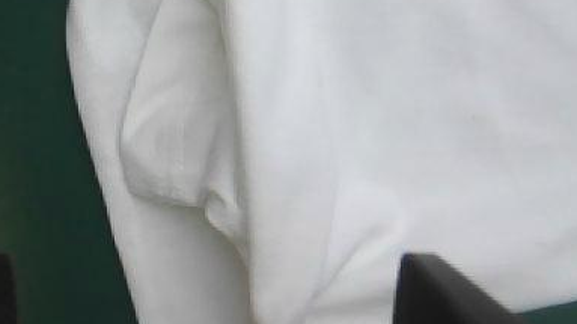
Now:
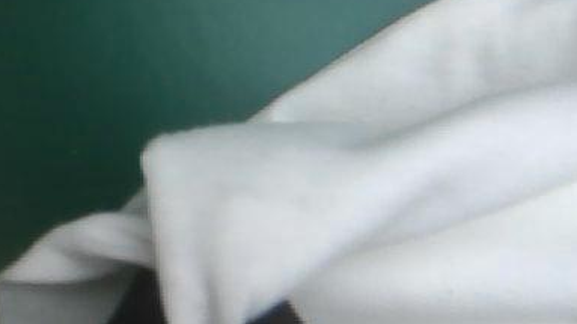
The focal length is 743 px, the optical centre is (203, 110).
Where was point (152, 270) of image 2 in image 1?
on the gripper
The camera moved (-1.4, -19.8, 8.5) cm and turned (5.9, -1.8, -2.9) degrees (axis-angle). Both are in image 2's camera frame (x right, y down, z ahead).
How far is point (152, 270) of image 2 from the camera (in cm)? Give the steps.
In image 1: it moves with the camera, so can't triangulate
Depth by eye ≈ 10.8 cm
